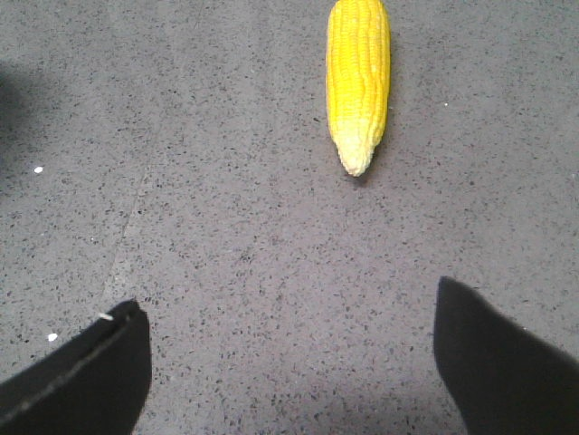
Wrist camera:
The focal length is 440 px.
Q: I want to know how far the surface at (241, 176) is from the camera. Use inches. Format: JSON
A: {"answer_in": 12.9}
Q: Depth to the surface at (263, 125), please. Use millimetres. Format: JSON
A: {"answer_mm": 357}
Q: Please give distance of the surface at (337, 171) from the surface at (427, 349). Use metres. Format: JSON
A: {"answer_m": 0.137}
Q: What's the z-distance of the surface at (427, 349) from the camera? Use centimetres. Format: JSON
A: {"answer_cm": 25.4}
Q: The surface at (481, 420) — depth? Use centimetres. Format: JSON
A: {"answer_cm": 9.5}
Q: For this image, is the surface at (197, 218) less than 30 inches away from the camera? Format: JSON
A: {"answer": true}
